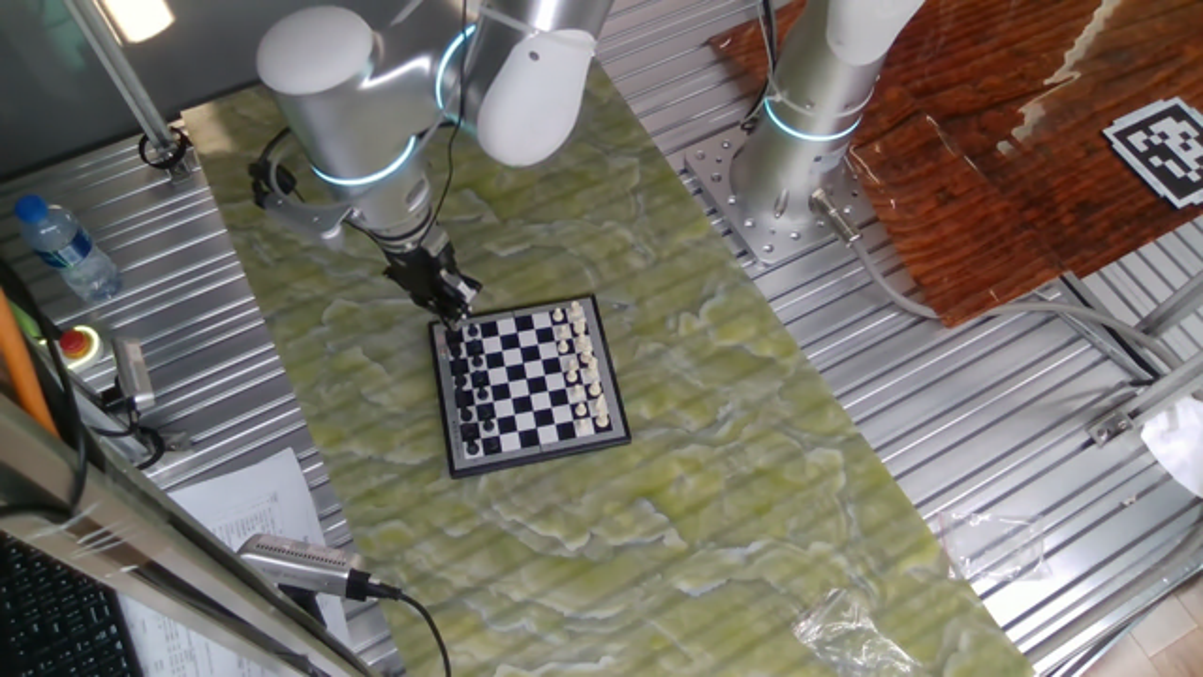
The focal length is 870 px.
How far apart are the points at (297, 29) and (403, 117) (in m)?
0.14
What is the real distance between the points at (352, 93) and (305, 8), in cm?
7.1
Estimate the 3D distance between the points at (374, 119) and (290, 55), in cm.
9.3
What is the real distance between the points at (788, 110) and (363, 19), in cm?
55.9
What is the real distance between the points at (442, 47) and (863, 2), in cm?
44.5
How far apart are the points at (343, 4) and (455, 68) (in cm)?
9.7
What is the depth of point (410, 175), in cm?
81.3
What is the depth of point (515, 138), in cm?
70.6
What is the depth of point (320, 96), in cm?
69.4
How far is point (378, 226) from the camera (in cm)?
83.9
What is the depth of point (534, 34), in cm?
66.9
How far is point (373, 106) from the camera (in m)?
0.72
